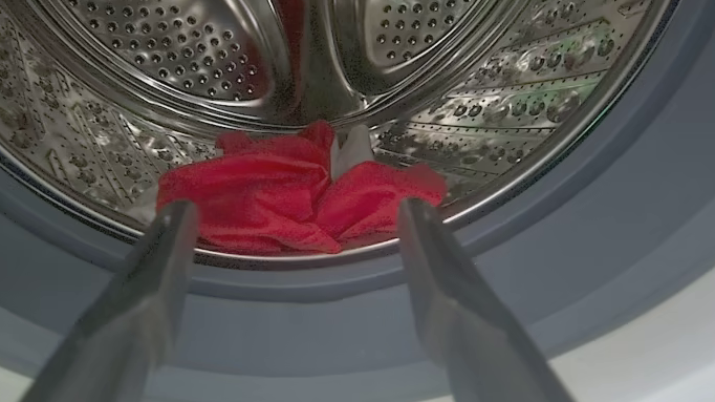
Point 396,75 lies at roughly 0.56 m from the camera.
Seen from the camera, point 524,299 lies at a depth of 0.22 m.
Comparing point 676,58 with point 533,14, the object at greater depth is point 533,14.
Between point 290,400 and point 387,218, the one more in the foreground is point 290,400.
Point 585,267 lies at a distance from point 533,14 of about 0.34 m.
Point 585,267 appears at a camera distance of 0.21 m.
